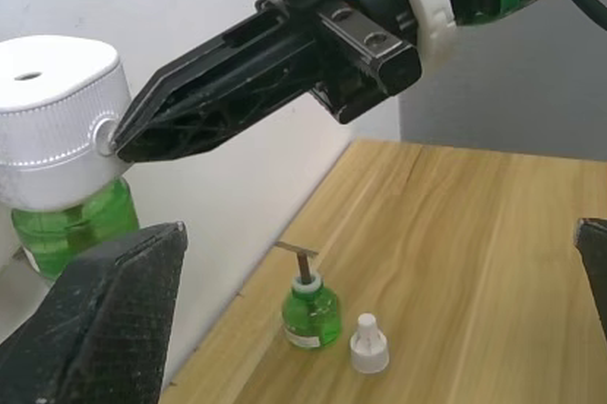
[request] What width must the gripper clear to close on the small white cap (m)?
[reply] approx. 0.026 m
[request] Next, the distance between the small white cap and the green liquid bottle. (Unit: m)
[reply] approx. 0.249 m
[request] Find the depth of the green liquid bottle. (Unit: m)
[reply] approx. 0.193 m
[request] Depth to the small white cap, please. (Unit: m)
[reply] approx. 0.396 m
